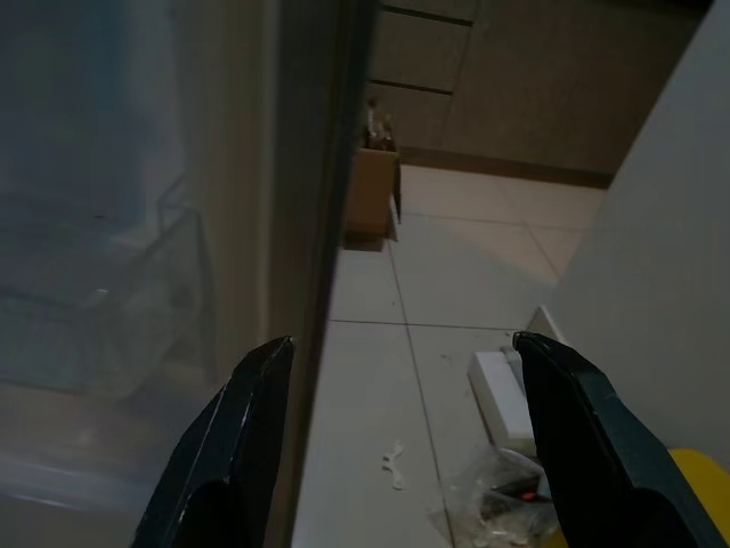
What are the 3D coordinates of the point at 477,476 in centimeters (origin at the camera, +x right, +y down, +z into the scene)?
(23.8, 44.6, 98.2)

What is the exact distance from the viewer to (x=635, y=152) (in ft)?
3.37

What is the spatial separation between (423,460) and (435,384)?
0.22 m

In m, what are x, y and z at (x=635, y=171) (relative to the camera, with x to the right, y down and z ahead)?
(0.598, -0.211, 1.020)

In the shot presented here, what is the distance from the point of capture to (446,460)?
1015 millimetres

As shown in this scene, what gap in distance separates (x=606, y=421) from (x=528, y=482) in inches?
40.20

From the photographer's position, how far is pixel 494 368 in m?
1.13

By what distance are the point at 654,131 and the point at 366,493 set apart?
3.176 ft

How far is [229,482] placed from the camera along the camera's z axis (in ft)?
0.23

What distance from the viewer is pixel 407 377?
1.18 m

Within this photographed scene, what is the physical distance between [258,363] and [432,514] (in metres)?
0.97

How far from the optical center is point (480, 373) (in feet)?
3.69

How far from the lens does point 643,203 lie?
0.99 meters

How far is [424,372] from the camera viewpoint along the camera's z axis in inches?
47.23

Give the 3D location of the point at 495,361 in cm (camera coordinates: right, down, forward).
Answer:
(32.3, 23.4, 114.9)

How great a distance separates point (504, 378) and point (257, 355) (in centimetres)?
109.2

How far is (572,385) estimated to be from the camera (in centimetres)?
8.3
